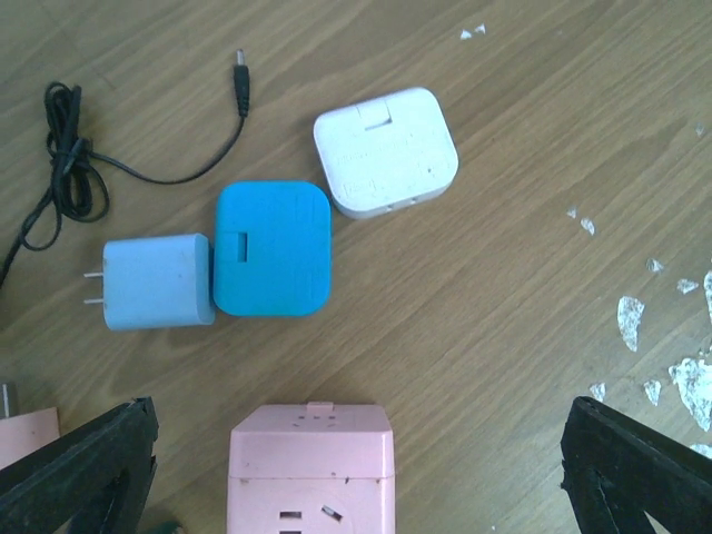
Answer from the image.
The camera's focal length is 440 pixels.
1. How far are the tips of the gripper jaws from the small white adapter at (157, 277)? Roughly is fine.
5 inches.
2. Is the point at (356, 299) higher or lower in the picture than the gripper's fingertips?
Higher.
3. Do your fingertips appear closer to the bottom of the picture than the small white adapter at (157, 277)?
Yes.
